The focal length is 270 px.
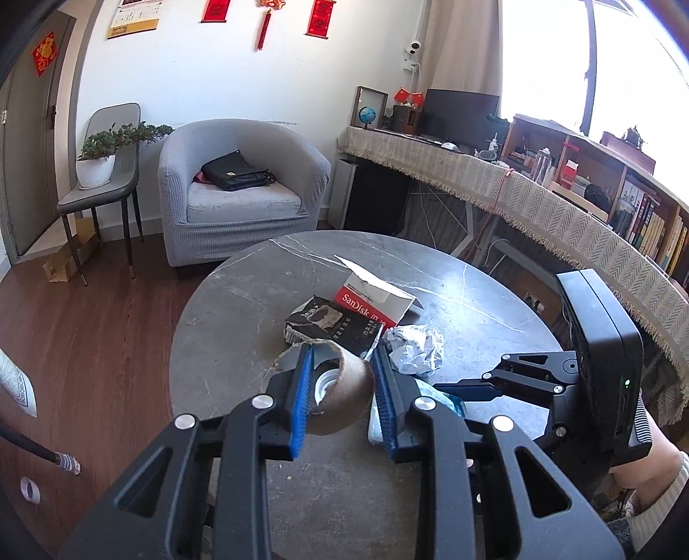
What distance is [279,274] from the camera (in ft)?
1.03

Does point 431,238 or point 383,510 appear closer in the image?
point 383,510

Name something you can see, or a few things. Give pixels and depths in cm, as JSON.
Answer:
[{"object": "brown paper cup", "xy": [345, 388], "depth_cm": 10.1}]

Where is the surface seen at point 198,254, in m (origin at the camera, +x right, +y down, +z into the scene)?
(-0.586, -0.127, 0.965)

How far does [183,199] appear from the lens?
0.81 meters

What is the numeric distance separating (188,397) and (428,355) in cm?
19.3

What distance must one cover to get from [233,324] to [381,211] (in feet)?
5.33

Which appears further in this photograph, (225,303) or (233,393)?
(225,303)

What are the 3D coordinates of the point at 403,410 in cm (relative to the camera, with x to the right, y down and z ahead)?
(2.0, 4.0, 7.7)

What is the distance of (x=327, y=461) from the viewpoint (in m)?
0.15

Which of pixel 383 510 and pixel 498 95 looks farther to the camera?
pixel 498 95

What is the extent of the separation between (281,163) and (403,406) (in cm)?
128.5

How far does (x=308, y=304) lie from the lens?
0.24 metres

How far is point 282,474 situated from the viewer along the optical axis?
13.3 centimetres

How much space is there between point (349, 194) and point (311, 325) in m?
1.47

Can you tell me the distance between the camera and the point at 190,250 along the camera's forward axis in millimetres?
934

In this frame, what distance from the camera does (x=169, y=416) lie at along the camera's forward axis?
56.2cm

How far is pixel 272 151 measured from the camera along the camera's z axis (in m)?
1.18
